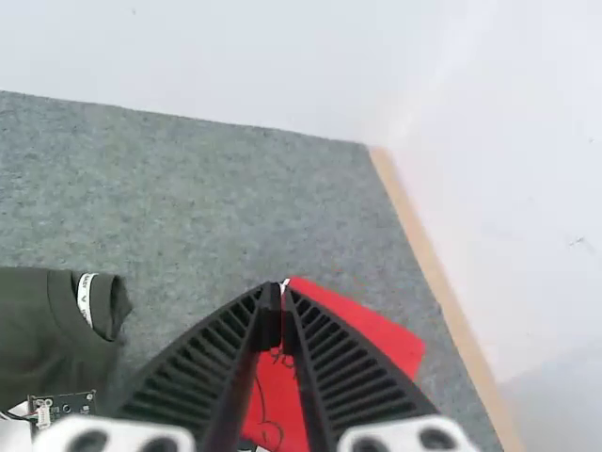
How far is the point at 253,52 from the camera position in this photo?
509 mm

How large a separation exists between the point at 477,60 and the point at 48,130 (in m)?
0.518

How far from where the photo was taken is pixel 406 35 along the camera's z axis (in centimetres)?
52.8

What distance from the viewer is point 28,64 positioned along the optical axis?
1.536 feet

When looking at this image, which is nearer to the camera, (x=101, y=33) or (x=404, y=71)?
(x=101, y=33)

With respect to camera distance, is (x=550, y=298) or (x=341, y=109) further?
(x=341, y=109)

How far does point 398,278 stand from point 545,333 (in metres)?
0.175

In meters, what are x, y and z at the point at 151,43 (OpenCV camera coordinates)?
(-0.161, -0.198, 0.476)

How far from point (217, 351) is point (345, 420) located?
3.5cm

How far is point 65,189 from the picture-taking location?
0.443 m

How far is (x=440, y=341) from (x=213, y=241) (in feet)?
0.963

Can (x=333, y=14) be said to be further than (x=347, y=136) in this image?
No

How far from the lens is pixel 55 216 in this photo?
42.2cm

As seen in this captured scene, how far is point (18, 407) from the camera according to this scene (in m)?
0.317

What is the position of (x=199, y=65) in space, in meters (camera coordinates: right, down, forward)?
(-0.116, -0.187, 0.510)

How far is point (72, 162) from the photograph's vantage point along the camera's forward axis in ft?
1.527

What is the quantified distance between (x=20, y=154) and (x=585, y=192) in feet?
1.938

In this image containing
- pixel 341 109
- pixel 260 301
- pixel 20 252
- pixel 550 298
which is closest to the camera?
pixel 260 301

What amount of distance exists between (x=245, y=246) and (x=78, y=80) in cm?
27.2

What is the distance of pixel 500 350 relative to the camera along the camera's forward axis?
1.793ft

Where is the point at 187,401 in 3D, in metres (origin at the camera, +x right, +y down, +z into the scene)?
(-0.021, 0.035, 0.084)

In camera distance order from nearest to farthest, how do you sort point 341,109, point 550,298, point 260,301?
point 260,301, point 550,298, point 341,109

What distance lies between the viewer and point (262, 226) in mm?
512
